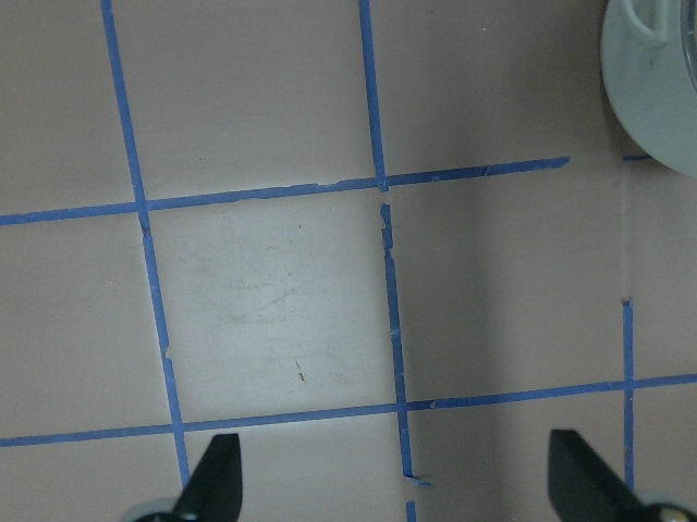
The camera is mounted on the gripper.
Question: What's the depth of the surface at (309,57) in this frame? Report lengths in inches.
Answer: 18.6 inches.

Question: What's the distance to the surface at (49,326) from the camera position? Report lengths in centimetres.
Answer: The surface at (49,326) sits about 51.7 centimetres away.

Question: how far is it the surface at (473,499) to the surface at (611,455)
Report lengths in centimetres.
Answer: Looks like 15.7 centimetres.

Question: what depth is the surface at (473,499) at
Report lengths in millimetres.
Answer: Around 553 millimetres.

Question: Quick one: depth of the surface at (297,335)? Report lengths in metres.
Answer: Depth: 0.520 metres.

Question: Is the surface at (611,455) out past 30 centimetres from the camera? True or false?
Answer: True.

